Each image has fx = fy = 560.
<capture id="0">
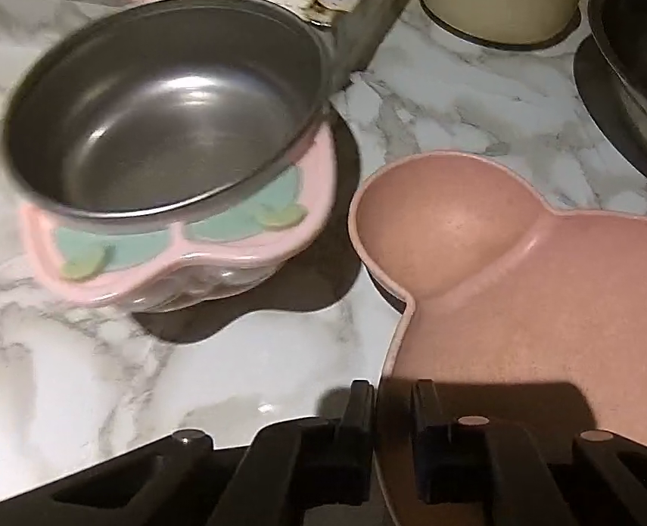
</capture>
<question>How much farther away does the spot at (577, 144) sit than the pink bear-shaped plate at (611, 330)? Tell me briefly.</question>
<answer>9.7 centimeters, approximately.</answer>
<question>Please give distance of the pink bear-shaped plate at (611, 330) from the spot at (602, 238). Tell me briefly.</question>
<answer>It comes to 3.4 centimeters.</answer>
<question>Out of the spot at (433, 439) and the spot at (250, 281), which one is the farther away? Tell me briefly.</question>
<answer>I'd go with the spot at (250, 281).</answer>
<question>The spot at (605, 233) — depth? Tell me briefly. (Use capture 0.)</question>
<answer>18.9 centimeters, roughly.</answer>
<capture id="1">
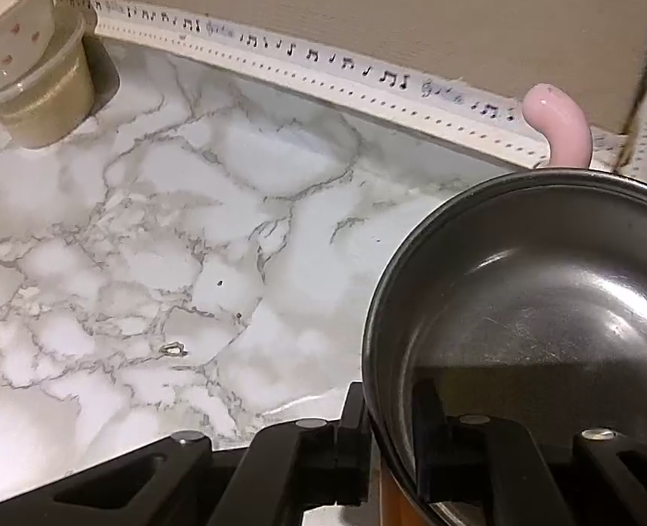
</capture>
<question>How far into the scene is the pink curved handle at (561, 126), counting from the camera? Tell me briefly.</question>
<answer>I'd estimate 17.5 centimeters.</answer>
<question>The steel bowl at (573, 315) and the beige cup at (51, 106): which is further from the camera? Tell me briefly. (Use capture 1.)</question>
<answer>Looks like the beige cup.</answer>
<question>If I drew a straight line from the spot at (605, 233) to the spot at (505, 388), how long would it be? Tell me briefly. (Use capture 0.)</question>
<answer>Estimated: 7.1 centimeters.</answer>
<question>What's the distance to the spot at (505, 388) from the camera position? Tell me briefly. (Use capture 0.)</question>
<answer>It's 16.9 centimeters away.</answer>
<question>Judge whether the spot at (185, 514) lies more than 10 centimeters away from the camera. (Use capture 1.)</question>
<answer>No.</answer>
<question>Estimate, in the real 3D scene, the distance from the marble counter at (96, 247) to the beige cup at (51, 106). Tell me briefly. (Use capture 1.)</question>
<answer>Close to 13.2 centimeters.</answer>
